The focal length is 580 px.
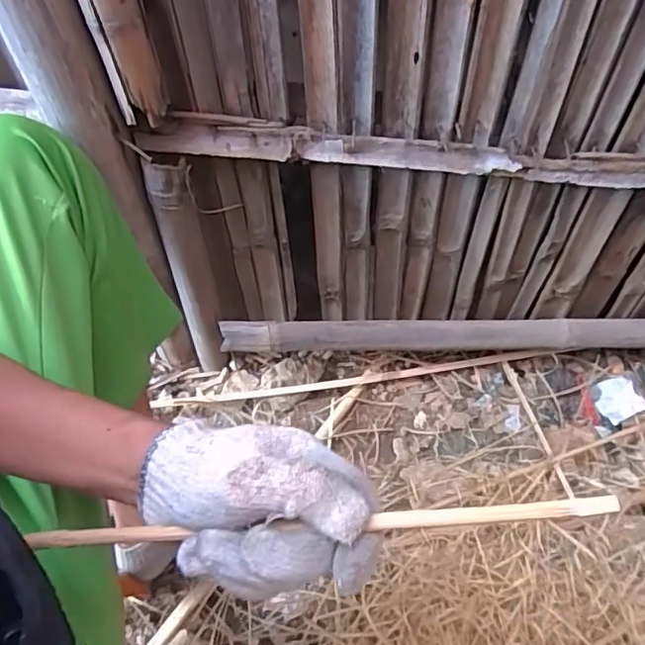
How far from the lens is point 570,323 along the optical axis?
840 millimetres

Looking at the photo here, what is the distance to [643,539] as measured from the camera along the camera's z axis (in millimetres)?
731

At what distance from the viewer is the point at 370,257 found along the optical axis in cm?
77.6

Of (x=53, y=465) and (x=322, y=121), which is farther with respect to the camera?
(x=322, y=121)

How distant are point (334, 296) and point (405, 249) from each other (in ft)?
0.43

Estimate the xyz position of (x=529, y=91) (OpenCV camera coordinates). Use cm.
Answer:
(20.7, -23.1, 57.6)

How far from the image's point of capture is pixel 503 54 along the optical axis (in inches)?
21.66

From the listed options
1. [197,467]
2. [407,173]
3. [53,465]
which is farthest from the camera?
[407,173]

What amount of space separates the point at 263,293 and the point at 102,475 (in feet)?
1.59

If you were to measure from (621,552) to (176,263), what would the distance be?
67.0 centimetres

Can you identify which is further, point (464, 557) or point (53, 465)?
point (464, 557)

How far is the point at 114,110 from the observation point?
22.36 inches

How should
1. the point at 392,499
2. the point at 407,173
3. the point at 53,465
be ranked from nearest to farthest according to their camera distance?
the point at 53,465
the point at 407,173
the point at 392,499

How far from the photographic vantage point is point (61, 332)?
503 mm

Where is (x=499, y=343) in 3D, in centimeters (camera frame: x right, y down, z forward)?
(25.5, 3.1, 83.2)

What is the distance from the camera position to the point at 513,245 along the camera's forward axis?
2.440ft

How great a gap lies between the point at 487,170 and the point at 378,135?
0.409 feet

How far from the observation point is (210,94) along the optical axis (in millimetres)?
599

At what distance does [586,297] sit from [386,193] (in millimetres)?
363

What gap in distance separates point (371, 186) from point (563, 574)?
525mm

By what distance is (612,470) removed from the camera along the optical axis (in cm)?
82.3

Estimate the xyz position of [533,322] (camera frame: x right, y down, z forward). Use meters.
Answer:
(0.308, -0.001, 0.839)

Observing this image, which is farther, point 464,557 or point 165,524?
point 464,557
